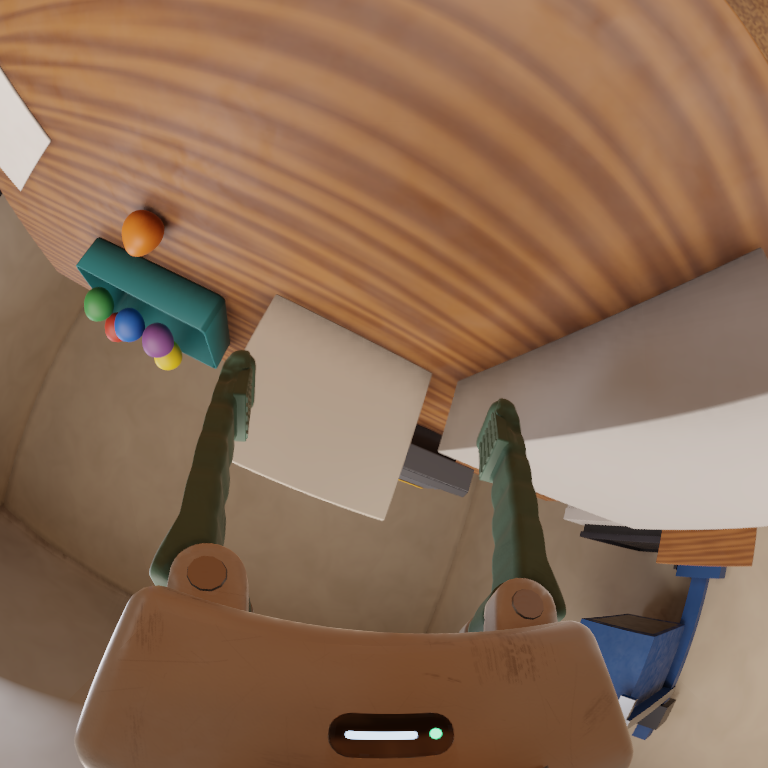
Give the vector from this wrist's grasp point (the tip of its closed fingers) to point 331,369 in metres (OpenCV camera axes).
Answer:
(-0.043, -0.022, 0.131)

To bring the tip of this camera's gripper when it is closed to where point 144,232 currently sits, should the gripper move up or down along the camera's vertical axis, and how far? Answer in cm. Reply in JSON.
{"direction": "up", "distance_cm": 14.0}

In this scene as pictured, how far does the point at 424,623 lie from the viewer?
9.960ft

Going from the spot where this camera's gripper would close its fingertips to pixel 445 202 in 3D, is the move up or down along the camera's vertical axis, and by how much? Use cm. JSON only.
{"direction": "up", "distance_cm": 10.6}

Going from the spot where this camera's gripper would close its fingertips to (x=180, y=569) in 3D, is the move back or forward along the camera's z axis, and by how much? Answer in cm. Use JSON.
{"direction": "back", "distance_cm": 12.1}

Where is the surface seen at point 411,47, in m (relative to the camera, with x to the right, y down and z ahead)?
(0.011, -0.134, 0.084)

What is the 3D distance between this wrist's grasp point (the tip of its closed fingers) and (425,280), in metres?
0.10

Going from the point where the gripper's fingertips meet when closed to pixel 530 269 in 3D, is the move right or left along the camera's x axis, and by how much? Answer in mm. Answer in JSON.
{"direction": "right", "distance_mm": 94}

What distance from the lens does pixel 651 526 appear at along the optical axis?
14.83 inches

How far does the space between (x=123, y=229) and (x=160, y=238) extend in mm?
39

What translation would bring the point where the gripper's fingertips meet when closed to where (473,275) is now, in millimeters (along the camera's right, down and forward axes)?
(64, -79, 25)

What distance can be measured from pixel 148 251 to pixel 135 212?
0.04 meters

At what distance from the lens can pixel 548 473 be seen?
266mm

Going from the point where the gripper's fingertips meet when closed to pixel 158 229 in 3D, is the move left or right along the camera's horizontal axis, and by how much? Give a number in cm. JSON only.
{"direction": "left", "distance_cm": 19.4}

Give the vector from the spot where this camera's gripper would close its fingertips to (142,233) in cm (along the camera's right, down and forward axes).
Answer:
(-20.2, -13.9, 3.7)

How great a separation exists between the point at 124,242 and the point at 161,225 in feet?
0.13

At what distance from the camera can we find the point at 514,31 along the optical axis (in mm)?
65

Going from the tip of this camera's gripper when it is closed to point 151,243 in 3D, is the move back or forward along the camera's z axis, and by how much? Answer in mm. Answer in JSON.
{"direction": "forward", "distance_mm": 49}

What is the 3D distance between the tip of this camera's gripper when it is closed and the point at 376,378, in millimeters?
148

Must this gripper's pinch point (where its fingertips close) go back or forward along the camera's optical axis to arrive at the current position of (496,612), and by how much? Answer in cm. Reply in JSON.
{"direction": "back", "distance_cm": 11.3}
